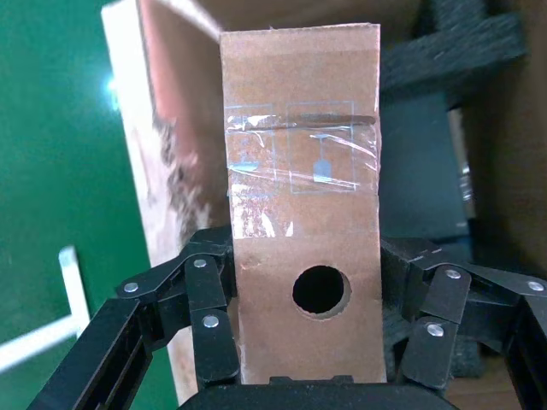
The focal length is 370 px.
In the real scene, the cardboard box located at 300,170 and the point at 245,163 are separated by 2.0 centimeters, point to point.
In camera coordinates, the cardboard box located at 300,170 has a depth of 13.7 centimeters.
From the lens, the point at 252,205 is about 13.9 centimeters away.
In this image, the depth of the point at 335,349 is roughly 14.4 centimeters.
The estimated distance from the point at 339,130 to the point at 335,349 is 8.4 centimeters.
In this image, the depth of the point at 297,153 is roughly 13.7 centimeters.
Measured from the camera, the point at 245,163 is 13.7 centimeters away.
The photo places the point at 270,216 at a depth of 13.9 centimeters.
